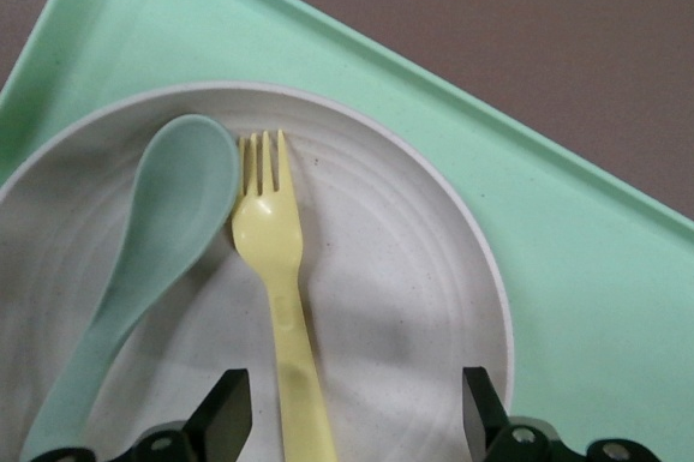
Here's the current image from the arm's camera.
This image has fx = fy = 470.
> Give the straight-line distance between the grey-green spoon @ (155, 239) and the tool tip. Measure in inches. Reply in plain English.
From the end effector fingertips to the grey-green spoon @ (155, 239) it is 4 in.
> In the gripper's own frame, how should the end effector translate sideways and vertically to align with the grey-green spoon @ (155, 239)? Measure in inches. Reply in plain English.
To line the gripper up with the grey-green spoon @ (155, 239) in its own frame, it should move 3 in left and 2 in up.
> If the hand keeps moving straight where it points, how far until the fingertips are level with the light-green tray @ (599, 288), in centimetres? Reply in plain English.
Along the tool axis, the light-green tray @ (599, 288) sits beyond the tool tip by 3 cm.
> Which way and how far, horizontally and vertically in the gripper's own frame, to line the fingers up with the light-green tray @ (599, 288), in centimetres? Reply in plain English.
The alignment correction needed for the light-green tray @ (599, 288) in the tool frame is 10 cm right and 3 cm up.
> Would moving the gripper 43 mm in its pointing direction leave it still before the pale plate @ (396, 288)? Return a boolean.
False
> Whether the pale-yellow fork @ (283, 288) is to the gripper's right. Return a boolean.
False
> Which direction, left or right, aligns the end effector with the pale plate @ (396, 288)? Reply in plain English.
Aligning the TCP with the pale plate @ (396, 288) requires a shift to the right.
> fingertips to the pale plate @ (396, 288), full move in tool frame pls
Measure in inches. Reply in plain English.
In the tool frame, the offset from the fingertips to the pale plate @ (396, 288) is 1 in right, 1 in up and 1 in forward.
